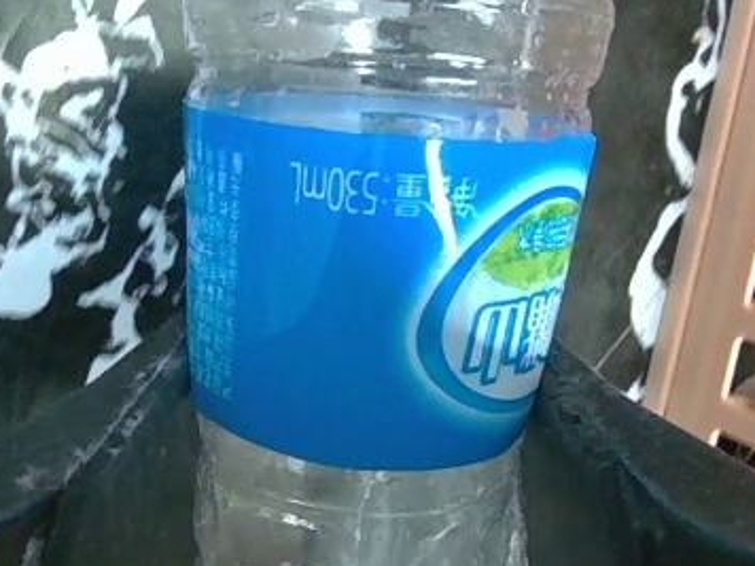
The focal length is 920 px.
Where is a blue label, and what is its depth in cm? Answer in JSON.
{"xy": [382, 244], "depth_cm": 9.8}
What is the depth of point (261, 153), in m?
0.100
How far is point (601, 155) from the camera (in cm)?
19.3
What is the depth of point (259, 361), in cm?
10.6
